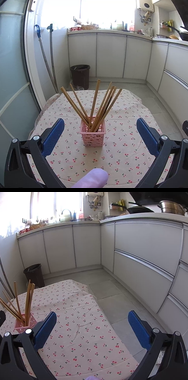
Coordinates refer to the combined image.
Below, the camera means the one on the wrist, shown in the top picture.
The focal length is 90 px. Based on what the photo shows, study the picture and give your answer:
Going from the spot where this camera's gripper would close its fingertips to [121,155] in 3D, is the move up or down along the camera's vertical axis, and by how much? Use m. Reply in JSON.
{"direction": "down", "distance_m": 0.188}

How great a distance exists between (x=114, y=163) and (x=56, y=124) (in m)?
0.269

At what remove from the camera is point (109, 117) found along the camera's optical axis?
0.425 metres

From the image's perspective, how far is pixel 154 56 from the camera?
3.099 feet

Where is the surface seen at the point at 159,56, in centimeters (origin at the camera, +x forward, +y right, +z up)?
(82.0, 81.6, 47.5)

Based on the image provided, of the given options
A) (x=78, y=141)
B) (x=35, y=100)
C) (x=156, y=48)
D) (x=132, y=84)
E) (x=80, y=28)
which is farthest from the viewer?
(x=132, y=84)

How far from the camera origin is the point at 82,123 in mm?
279

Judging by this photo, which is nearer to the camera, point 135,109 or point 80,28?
point 135,109

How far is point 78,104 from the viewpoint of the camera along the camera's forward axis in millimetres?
501

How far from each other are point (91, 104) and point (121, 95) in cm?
21.8

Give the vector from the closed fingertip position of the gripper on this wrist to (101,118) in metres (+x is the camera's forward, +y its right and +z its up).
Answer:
(0.160, 0.014, -0.045)

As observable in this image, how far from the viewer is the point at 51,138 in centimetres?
7.6

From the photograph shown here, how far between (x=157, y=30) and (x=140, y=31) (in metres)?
0.354

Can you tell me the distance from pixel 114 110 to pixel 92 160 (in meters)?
0.277

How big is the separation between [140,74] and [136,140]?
3.911 ft

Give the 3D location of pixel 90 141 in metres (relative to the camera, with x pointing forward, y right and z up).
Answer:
(0.268, -0.014, -0.156)

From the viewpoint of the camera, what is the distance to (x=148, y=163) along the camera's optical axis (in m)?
0.199

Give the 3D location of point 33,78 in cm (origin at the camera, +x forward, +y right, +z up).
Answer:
(39.1, -32.7, 8.1)

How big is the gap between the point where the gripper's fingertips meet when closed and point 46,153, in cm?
9.1

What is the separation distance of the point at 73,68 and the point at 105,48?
512 millimetres

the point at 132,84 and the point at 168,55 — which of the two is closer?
the point at 168,55

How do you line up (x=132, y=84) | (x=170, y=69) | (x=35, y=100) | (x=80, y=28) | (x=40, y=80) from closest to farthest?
(x=35, y=100) < (x=40, y=80) < (x=170, y=69) < (x=80, y=28) < (x=132, y=84)

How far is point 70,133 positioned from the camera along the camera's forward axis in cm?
34.6

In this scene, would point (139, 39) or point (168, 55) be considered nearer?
point (168, 55)

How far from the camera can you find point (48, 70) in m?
0.572

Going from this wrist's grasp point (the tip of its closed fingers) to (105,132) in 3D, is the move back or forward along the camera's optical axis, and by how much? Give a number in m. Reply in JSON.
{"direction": "forward", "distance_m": 0.113}

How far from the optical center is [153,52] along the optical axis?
96.4 centimetres
